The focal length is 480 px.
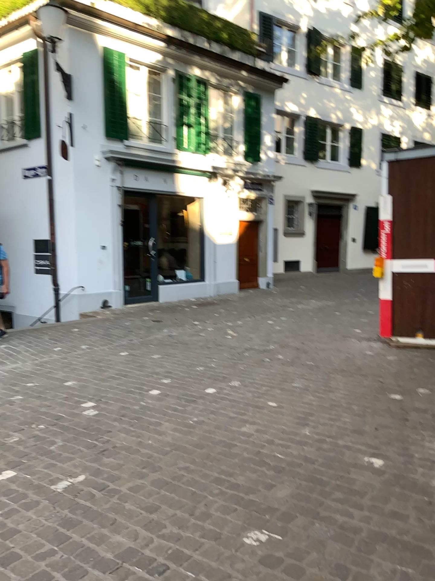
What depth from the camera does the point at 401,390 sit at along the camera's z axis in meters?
4.24

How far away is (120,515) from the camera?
2348mm

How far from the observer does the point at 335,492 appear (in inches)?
99.3

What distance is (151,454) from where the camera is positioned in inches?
120

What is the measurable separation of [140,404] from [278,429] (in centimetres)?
126

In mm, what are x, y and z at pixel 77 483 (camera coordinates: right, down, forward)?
(-773, 1103, 2676)

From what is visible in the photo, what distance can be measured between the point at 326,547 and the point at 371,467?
32.4 inches

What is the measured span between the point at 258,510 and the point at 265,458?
0.59 meters

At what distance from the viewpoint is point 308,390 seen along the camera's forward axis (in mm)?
4266

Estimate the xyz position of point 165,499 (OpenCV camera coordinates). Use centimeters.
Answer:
(-26, 111, 249)

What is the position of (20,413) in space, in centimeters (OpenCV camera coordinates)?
(-160, 105, 393)

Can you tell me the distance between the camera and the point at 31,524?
229 cm

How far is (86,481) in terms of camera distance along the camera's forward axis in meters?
2.70

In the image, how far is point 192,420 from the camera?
3.65 meters

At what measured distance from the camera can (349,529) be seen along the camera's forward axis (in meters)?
2.21
